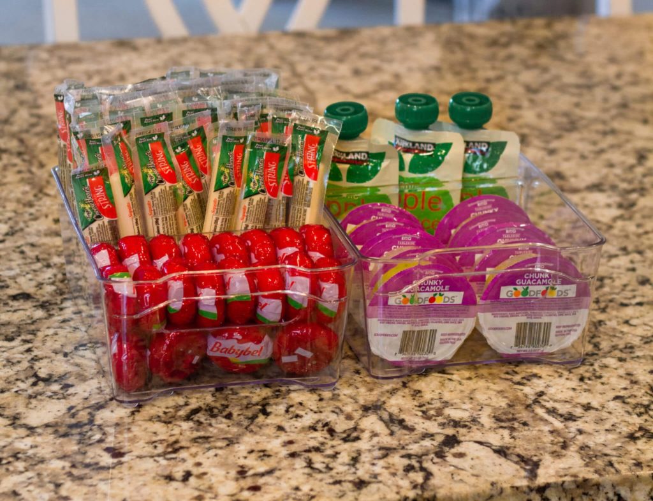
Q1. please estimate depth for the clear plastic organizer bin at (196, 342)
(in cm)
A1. The camera sees the clear plastic organizer bin at (196, 342) at a depth of 93.3 cm.

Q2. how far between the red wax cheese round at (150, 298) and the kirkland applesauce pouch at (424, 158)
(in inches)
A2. The distance separating the red wax cheese round at (150, 298) and the kirkland applesauce pouch at (424, 158) is roughly 10.3 in.

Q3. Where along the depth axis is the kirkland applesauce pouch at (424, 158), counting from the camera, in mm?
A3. From the lens, the kirkland applesauce pouch at (424, 158) is about 1061 mm away.

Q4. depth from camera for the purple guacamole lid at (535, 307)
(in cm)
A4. The distance between the lens and the purple guacamole lid at (535, 307) is 96.8 cm.

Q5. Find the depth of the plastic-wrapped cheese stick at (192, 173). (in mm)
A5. The z-distance from the camera to the plastic-wrapped cheese stick at (192, 173) is 1002 mm.

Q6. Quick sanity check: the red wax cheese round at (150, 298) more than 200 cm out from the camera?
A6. no

